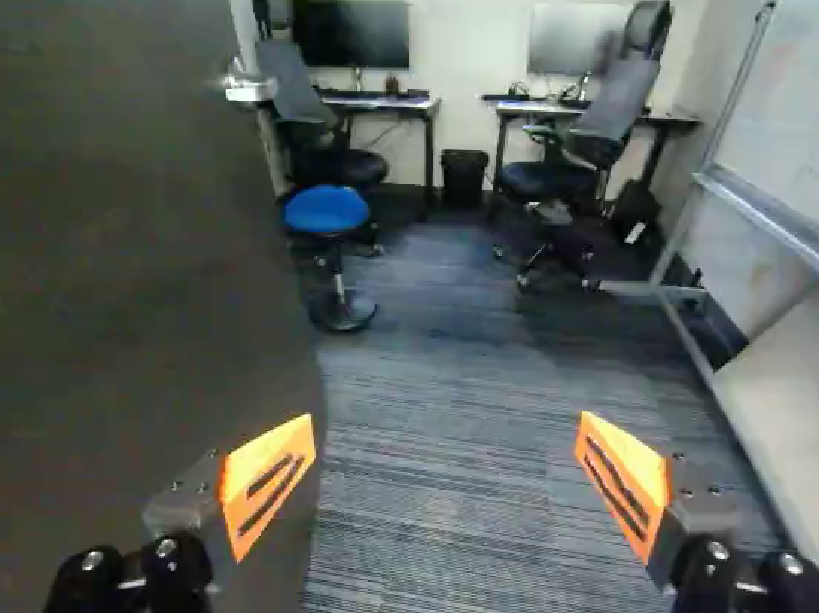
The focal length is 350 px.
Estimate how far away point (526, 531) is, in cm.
100.0
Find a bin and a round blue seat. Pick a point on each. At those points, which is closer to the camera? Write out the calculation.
Bin: pixel (462, 164), depth ≈ 275.1 cm
Round blue seat: pixel (323, 209), depth ≈ 134.0 cm
Depths: 134.0 < 275.1
Answer: round blue seat
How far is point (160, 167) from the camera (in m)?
0.419
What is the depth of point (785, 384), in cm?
113.0
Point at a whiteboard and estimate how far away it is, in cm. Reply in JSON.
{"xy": [812, 134], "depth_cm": 97.7}
